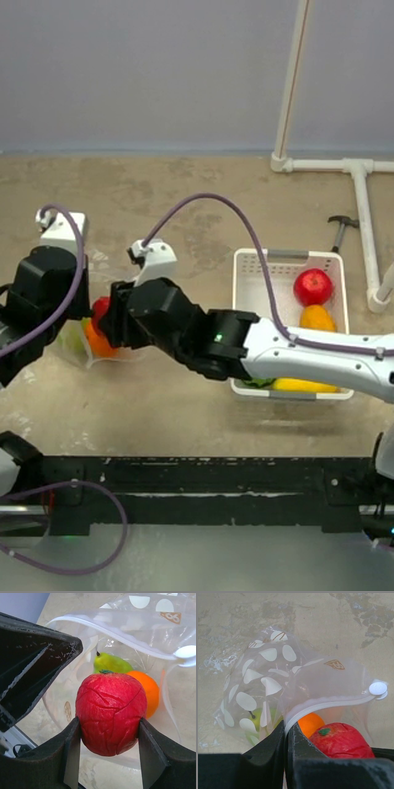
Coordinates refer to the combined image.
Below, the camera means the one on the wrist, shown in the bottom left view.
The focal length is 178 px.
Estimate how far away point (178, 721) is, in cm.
29.3
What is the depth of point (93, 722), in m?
0.12
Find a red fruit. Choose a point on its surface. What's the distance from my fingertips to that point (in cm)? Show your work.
Where the fingertips would meet: pixel (110, 724), depth: about 14.8 cm
Red fruit: pixel (110, 711), depth: about 12.3 cm
Ahead = object depth - fingertip depth = 12.3 - 14.8 = -2.5 cm
Right of the fingertips: about 0.0 cm
Down from the fingertips: about -1.4 cm
Distance = sqrt(ahead^2 + right^2 + down^2) = sqrt((-2.5)^2 + 0.0^2 + (-1.4)^2) = 2.9 cm
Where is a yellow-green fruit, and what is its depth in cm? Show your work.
Position in the image: (110, 663)
Edges: (94, 662), (128, 662)
Span in the image = 128 - 94 = 34 px
Physical span: about 5.6 cm
Depth = focal length * physical span / span in the image = 178 * 5.6 / 34 = 29.3 cm
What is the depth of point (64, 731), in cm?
11.5
